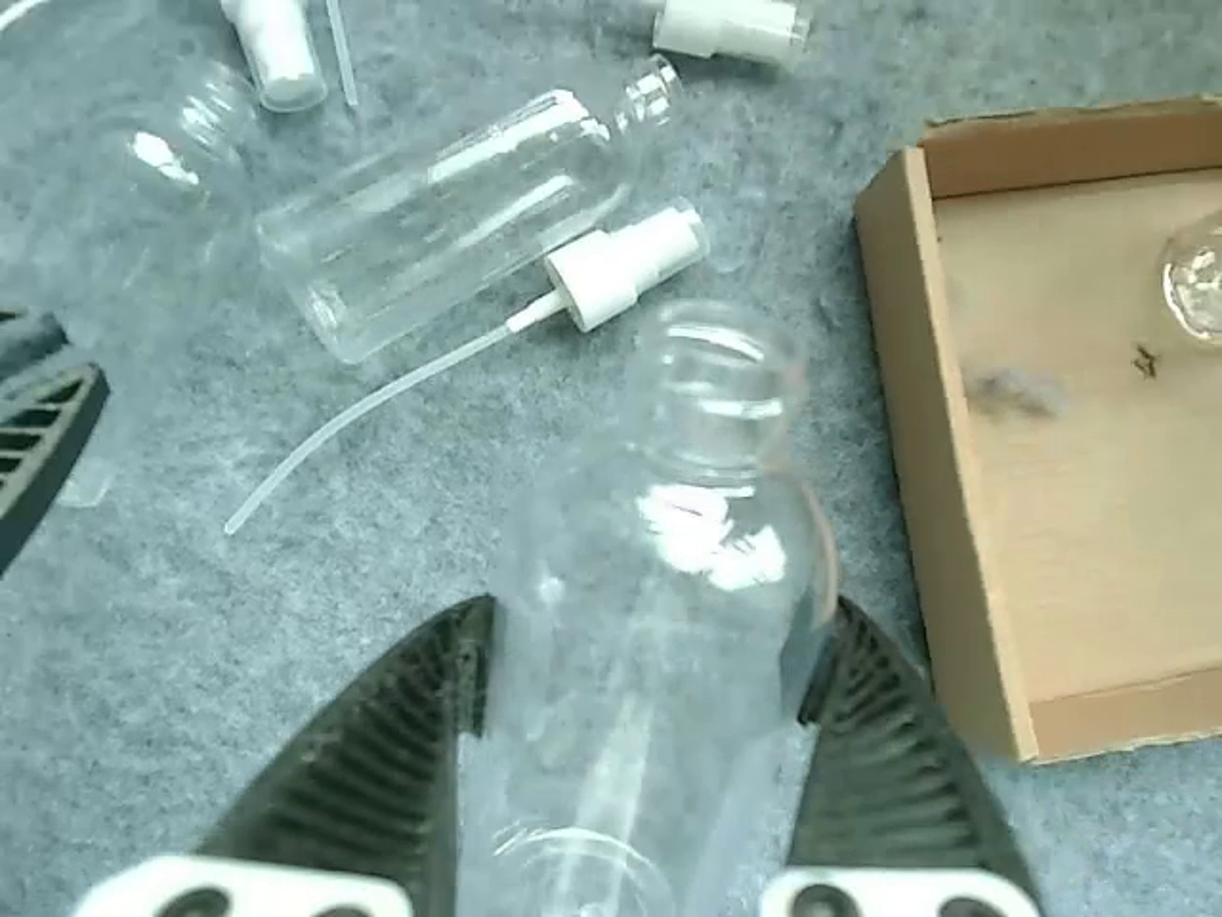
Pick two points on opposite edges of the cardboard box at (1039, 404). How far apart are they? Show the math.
Physical size ~ 15.9 cm
Edges: (1039, 113), (1039, 759)
Apparent size = 759 - 113 = 646 px
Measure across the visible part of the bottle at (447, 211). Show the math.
Physical size ~ 12.5 cm
Edges: (292, 298), (676, 84)
Apparent size = sqrt((676 - 292)**2 + (298 - 84)**2) = 440 px
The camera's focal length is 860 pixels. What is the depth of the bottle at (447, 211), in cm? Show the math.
Depth = focal length * physical size / apparent size = 860 * 12.5 / 440 = 24.4 cm
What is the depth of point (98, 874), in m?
0.22
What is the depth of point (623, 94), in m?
0.25
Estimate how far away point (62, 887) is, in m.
0.22
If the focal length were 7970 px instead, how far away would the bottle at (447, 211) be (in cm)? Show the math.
Depth = focal length * physical size / apparent size = 7970 * 12.5 / 440 = 226.4 cm
